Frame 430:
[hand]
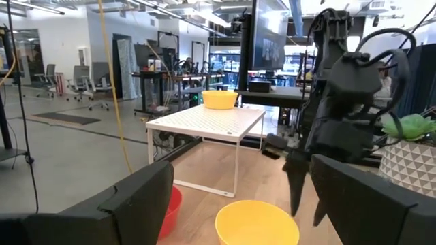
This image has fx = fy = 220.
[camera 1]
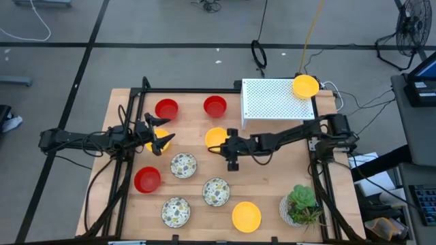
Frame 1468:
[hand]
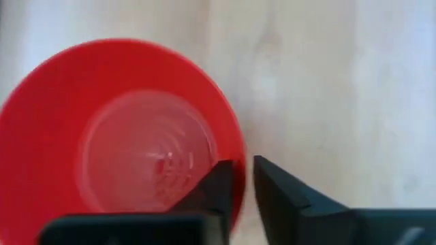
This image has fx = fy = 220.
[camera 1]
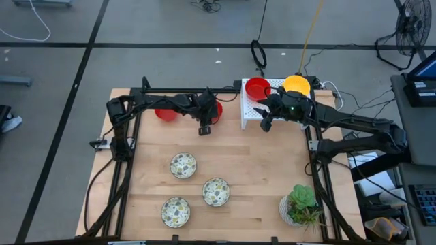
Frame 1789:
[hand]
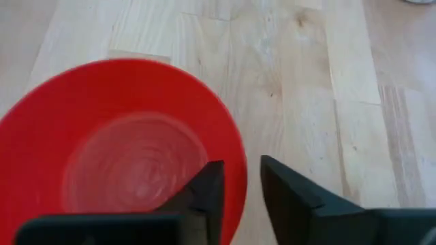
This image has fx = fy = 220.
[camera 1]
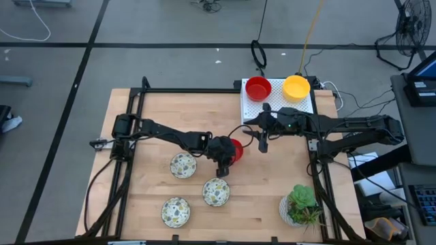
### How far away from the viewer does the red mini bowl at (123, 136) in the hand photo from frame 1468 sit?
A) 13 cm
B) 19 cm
A) 13 cm

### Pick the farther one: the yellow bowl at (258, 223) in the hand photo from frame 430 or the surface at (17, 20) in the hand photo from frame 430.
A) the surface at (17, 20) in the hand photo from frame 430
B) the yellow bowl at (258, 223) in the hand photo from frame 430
A) the surface at (17, 20) in the hand photo from frame 430

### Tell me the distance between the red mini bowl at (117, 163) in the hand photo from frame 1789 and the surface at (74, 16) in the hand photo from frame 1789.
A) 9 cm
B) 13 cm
B) 13 cm

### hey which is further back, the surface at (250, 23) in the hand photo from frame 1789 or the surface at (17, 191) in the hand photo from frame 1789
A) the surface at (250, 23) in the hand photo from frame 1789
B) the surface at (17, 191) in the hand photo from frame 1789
A) the surface at (250, 23) in the hand photo from frame 1789

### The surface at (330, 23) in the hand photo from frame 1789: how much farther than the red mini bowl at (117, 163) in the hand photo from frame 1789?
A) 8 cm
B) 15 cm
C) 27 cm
A) 8 cm

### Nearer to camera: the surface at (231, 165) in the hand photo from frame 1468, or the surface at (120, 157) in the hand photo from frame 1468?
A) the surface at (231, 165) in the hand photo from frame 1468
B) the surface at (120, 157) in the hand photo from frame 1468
A) the surface at (231, 165) in the hand photo from frame 1468

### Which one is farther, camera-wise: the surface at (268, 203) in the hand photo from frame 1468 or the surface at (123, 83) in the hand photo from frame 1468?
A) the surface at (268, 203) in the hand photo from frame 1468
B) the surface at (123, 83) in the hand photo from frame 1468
B) the surface at (123, 83) in the hand photo from frame 1468

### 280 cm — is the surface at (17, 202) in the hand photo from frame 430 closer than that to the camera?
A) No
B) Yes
B) Yes

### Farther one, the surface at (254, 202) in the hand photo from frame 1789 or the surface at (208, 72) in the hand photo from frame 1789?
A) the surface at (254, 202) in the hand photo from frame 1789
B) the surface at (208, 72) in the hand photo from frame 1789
B) the surface at (208, 72) in the hand photo from frame 1789

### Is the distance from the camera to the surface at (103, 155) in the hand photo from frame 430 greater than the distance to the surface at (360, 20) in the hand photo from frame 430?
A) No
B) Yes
A) No

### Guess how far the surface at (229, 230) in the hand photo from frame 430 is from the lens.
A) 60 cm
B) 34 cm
B) 34 cm

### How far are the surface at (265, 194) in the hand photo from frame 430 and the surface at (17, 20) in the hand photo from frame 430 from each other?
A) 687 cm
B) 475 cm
A) 687 cm

